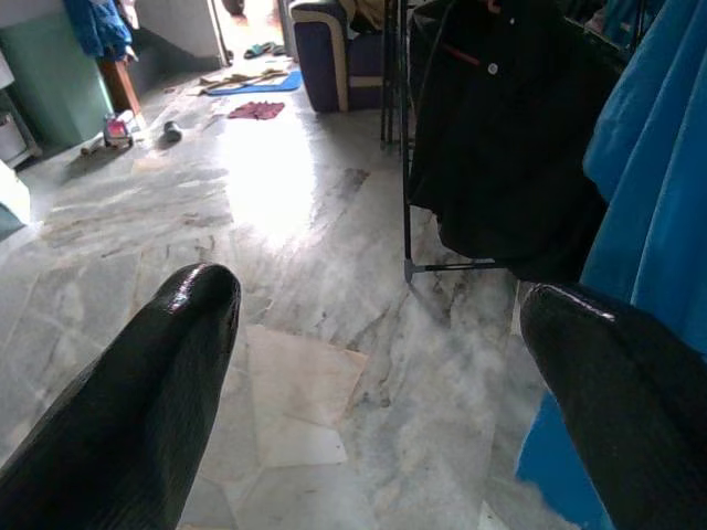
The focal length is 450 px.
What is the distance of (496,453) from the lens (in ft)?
2.81

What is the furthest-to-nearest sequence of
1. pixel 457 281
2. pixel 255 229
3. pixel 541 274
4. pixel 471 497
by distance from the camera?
pixel 255 229 > pixel 457 281 > pixel 471 497 > pixel 541 274

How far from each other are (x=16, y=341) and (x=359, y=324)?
0.86 metres

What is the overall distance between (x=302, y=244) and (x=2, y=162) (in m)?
1.16

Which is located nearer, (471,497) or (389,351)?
(471,497)

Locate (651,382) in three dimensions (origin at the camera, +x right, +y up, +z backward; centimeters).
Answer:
(4.2, -1.7, -6.4)

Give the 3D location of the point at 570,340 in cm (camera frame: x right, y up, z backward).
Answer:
(3.9, -1.5, -8.4)

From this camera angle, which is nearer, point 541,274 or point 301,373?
point 541,274

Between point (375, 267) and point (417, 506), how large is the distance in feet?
2.12

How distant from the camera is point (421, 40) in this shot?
25.89 inches

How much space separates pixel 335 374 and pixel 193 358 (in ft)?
3.17

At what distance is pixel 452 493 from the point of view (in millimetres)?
807

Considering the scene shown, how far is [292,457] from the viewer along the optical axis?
86.7 centimetres

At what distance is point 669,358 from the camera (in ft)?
0.22

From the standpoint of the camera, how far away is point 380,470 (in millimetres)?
840

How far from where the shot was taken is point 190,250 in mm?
1395

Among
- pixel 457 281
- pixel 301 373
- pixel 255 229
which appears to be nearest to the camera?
pixel 301 373

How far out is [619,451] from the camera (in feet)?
0.23

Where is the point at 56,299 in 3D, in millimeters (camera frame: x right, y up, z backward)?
(-834, -104, -1238)

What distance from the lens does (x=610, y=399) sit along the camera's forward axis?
0.07 metres

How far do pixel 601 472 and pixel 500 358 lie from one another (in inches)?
39.56

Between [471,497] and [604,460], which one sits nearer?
[604,460]

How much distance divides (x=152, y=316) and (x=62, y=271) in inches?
59.89
